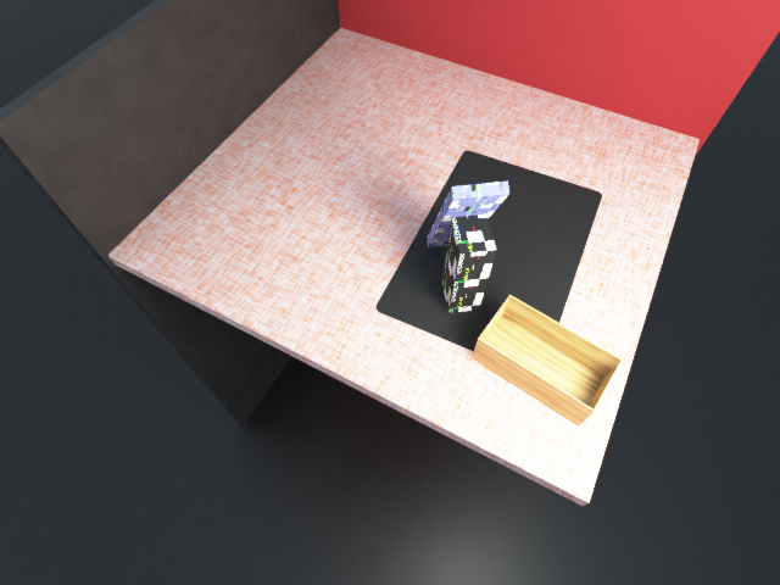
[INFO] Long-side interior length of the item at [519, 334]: 17.1 centimeters
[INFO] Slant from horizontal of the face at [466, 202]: 68°
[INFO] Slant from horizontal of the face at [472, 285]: 90°
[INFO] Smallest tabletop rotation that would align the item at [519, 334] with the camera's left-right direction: 37°
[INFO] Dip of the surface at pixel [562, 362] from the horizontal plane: 1°
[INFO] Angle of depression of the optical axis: 58°
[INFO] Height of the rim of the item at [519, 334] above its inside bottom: 6.4 centimeters
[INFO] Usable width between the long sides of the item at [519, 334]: 8.6 centimeters
